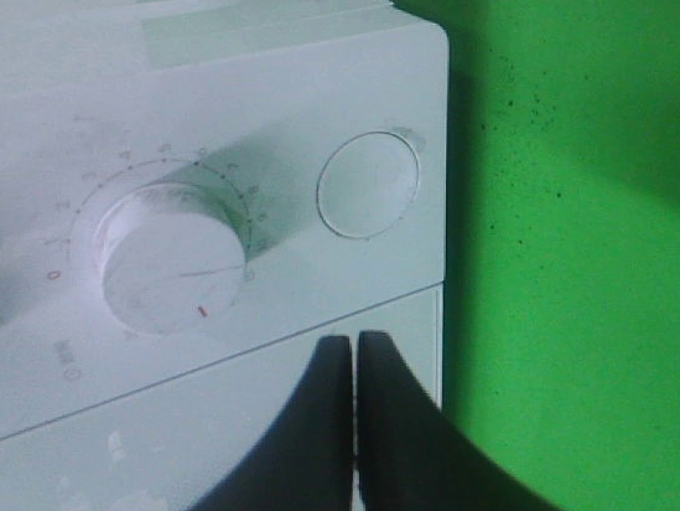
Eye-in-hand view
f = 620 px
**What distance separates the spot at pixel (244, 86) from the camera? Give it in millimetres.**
around 160 mm

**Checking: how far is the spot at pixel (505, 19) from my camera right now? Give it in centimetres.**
around 17.8 cm

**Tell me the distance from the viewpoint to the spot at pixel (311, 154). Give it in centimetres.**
around 17.6 cm

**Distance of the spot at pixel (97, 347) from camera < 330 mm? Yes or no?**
yes

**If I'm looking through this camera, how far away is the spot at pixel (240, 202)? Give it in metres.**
around 0.175 m

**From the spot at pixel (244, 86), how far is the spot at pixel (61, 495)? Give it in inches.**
around 5.6 in

